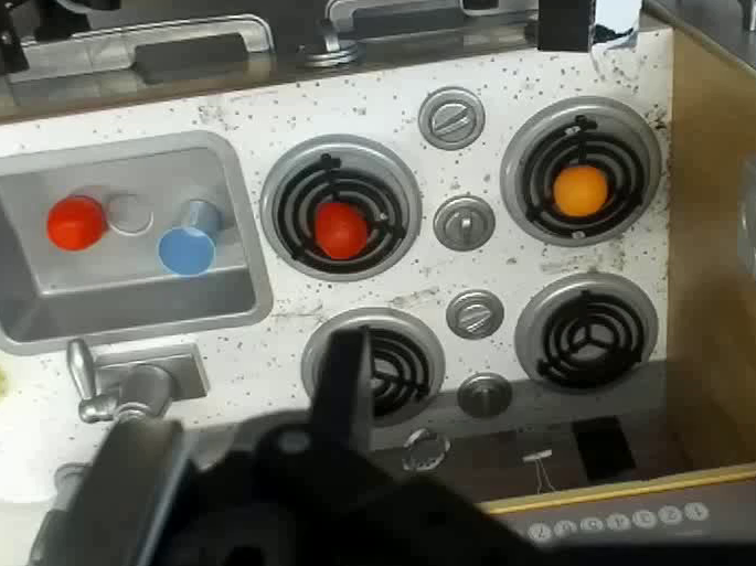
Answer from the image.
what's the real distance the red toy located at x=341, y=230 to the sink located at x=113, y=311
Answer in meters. 0.251 m
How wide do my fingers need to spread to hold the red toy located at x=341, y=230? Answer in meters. 0.047 m
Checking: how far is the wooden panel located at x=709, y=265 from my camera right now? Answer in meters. 0.616 m
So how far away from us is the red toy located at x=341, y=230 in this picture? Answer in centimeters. 65.2 cm
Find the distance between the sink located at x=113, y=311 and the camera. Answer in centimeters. 74.5 cm
